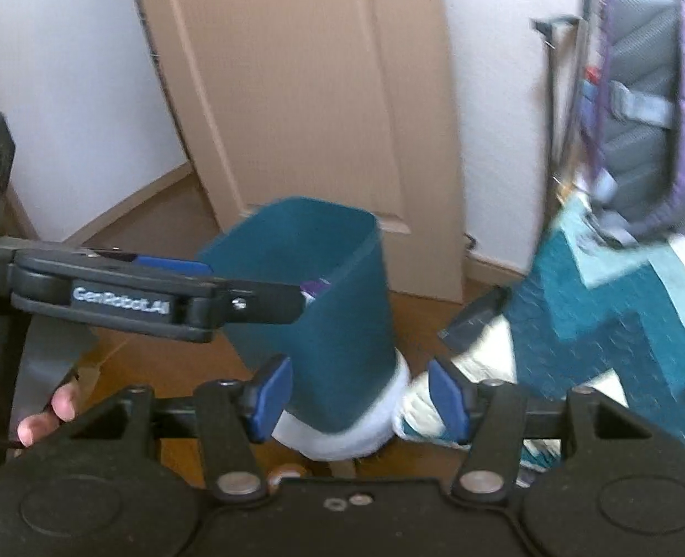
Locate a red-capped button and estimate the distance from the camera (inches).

I can't tell, because I don't see any red-capped button.

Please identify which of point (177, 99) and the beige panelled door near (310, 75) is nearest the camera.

The beige panelled door near (310, 75)

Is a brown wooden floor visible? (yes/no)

Yes

